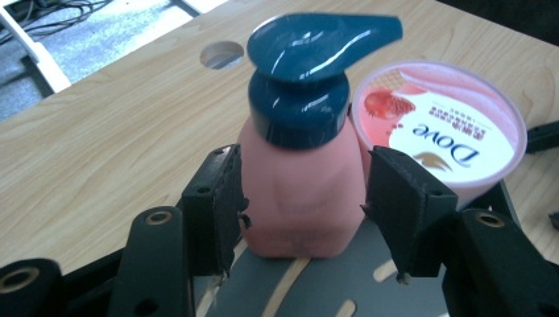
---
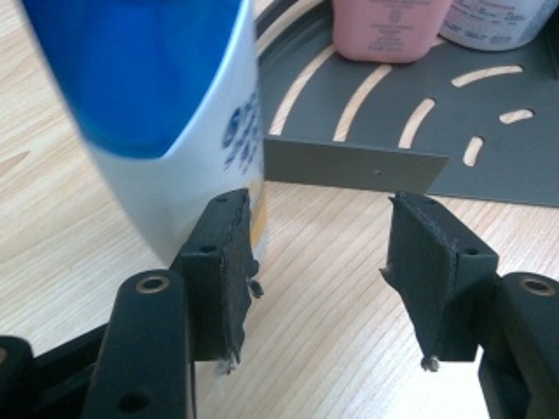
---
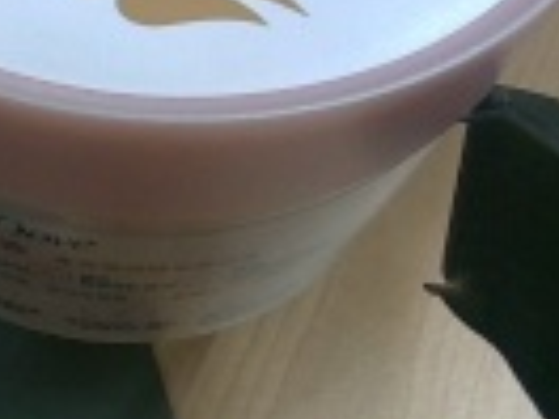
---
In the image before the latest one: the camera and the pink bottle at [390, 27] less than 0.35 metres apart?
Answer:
Yes.
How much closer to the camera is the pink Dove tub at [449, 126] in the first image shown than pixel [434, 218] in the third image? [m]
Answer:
0.045 metres.
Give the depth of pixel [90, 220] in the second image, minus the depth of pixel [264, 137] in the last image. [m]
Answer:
0.147 metres.
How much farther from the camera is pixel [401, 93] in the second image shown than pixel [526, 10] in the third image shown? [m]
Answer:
0.180 metres.
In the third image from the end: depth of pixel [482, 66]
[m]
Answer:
0.292 metres.
